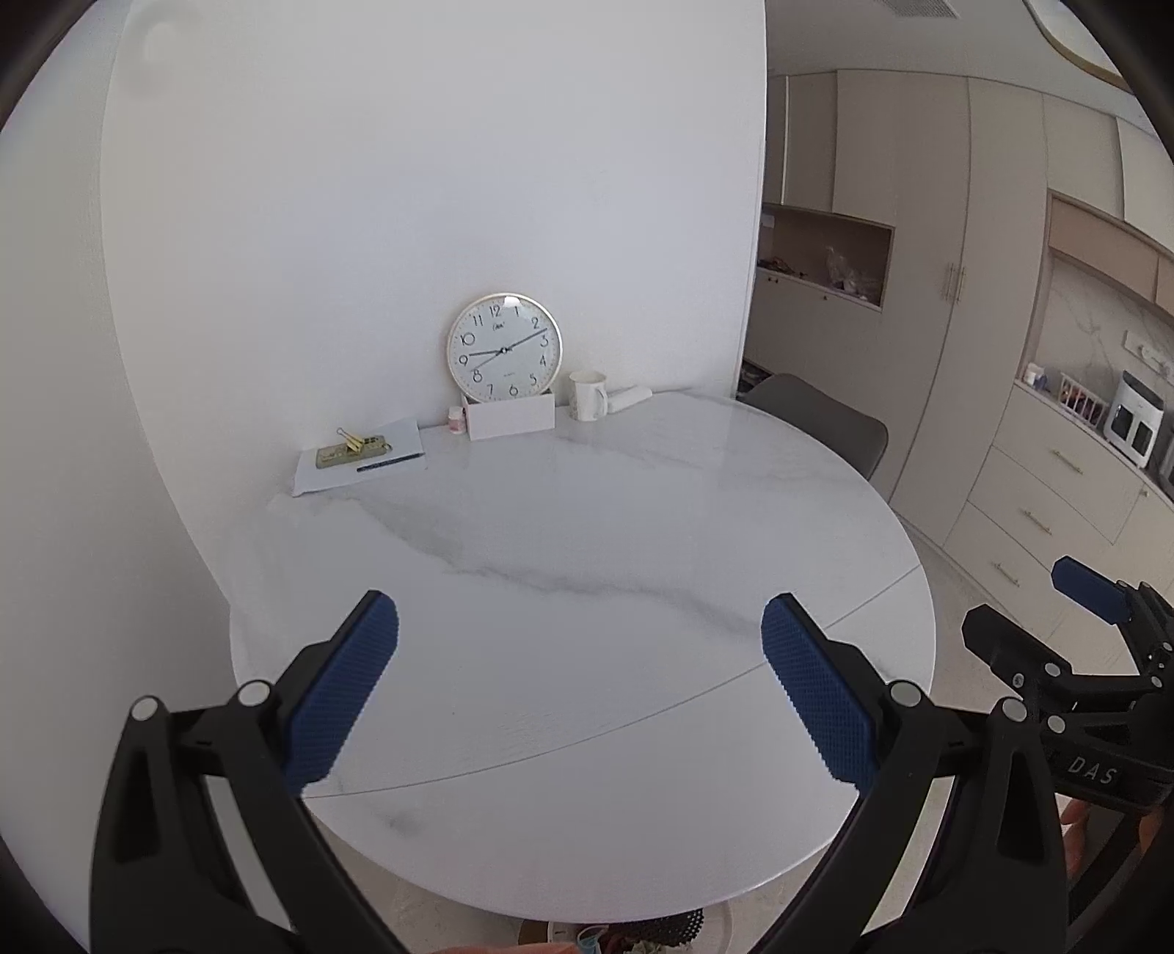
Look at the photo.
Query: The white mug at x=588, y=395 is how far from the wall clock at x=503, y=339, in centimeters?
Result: The Euclidean distance from the wall clock at x=503, y=339 to the white mug at x=588, y=395 measures 22.9 cm.
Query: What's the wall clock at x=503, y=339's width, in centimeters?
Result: The physical width of the wall clock at x=503, y=339 comes out to 25.4 cm.
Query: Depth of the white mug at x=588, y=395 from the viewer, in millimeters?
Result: Along the camera's viewing axis, the white mug at x=588, y=395 is 1010 mm out.
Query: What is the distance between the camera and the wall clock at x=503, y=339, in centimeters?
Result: Looking through the camera, the wall clock at x=503, y=339 is about 94.8 cm away.
